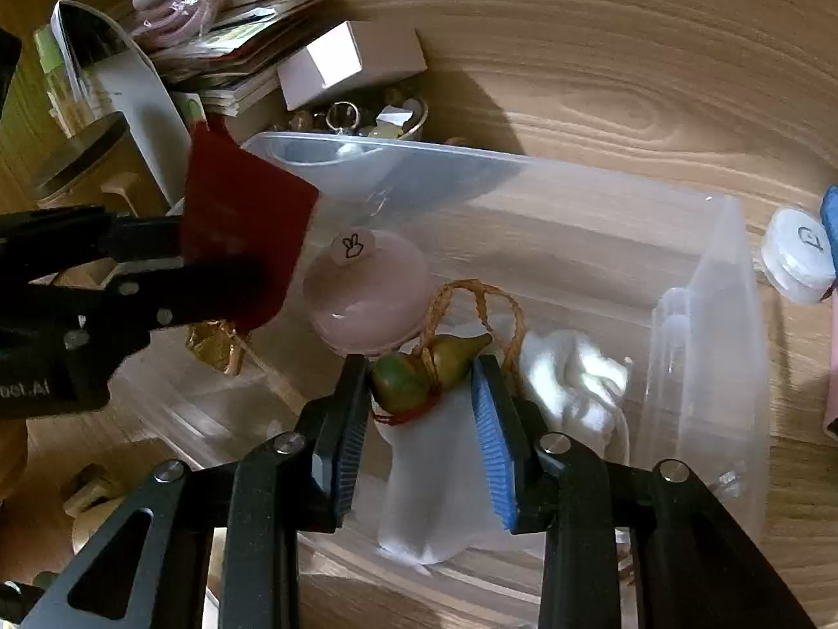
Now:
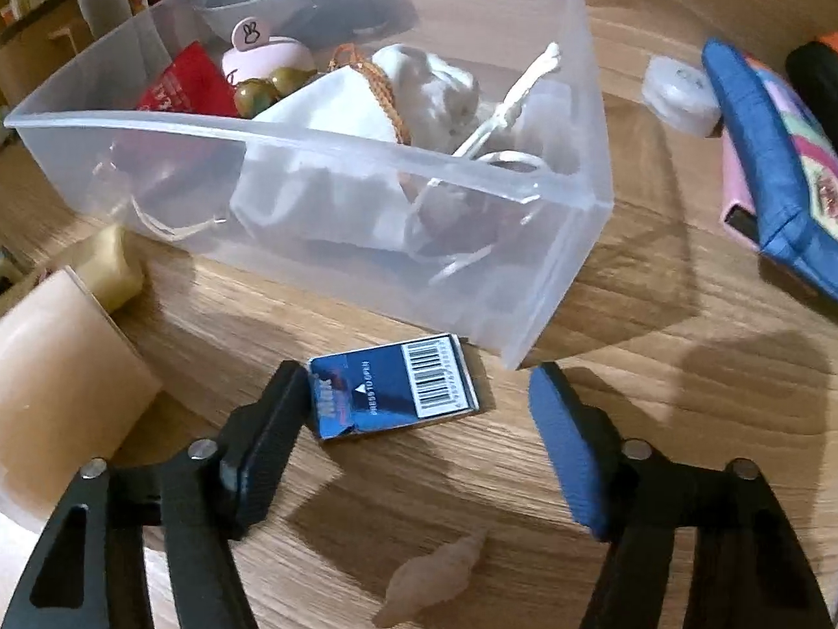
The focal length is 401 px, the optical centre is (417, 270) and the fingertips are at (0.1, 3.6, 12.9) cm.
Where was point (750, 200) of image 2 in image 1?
out of view
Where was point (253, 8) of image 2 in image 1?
[344, 168]
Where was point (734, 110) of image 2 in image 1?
out of view
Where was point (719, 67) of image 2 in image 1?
out of view
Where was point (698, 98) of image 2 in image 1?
[819, 270]
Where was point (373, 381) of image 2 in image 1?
out of view
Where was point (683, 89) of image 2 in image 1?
[806, 261]
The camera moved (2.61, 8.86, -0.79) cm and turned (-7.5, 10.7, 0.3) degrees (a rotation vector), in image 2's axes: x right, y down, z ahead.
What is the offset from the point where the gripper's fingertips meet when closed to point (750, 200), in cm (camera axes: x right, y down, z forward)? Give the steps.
Same point in image 1: out of view, so can't triangulate
Estimated depth ≈ 14.7 cm
Right of the camera ≈ 16.7 cm
Down from the camera ≈ -3.5 cm
Offset = (right, down, depth) − fingertips = (16.7, -3.5, 14.7) − (0.1, 3.6, 12.9) = (16.6, -7.1, 1.8) cm
If I closed now, would that point be between the fingertips? no
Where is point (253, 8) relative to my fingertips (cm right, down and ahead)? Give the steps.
Same point in image 1: (344, 168)
Lens distortion: too large to triangulate
Estimated depth ≈ 20.4 cm
Right of the camera ≈ -10.6 cm
Down from the camera ≈ -17.0 cm
Offset = (right, down, depth) − fingertips = (-10.6, -17.0, 20.4) − (0.1, 3.6, 12.9) = (-10.7, -20.6, 7.5) cm
If I closed now, would that point be between the fingertips? no
